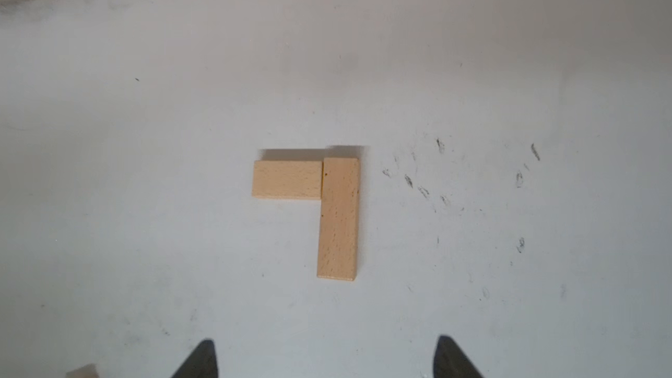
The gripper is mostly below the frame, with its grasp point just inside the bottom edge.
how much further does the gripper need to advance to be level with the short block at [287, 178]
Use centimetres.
19.1 centimetres.
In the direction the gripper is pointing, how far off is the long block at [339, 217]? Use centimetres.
16.6 centimetres.
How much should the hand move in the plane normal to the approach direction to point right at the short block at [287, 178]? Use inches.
Left by 0.9 inches, then down by 2.1 inches.
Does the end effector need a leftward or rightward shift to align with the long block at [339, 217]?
Right.
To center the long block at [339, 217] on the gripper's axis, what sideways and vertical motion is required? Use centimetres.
Right by 1.8 centimetres, then down by 7.1 centimetres.
